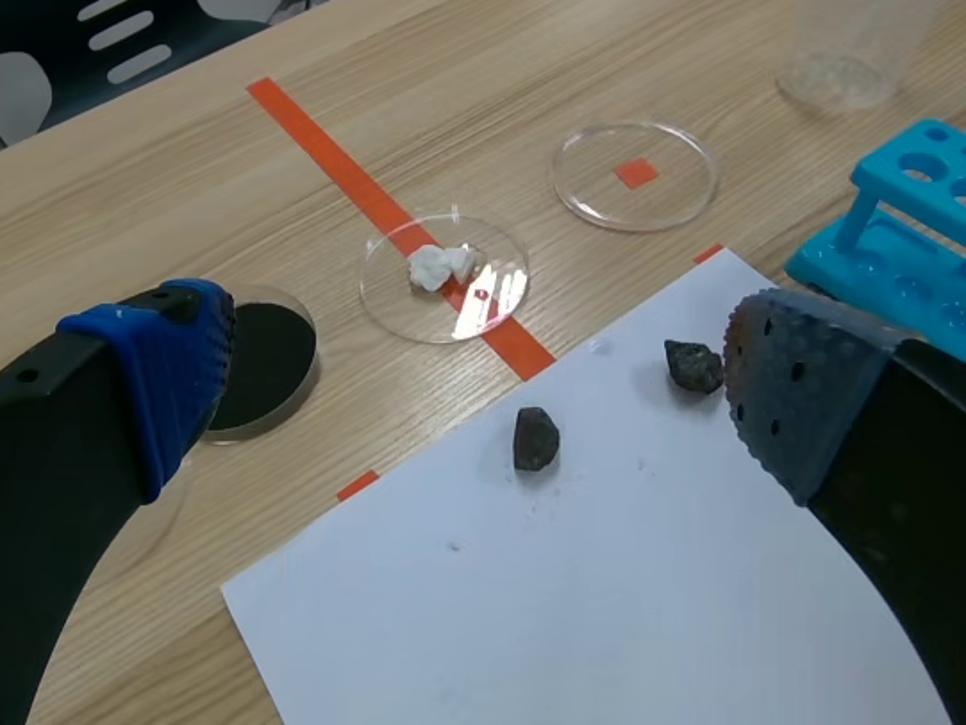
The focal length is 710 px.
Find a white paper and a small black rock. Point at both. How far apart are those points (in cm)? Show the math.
White paper: pixel (638, 583), depth ≈ 27.2 cm
Small black rock: pixel (534, 431), depth ≈ 29.6 cm
Gap across the image ≈ 6.6 cm
Depth gap = 29.6 − 27.2 = 2.4 cm
Total distance = √(gap across the image² + depth gap²) = √(6.6² + 2.4²) = 7.0 cm
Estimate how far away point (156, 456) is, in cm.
10.0
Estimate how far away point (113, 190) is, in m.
0.46
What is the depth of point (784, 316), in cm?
9.6
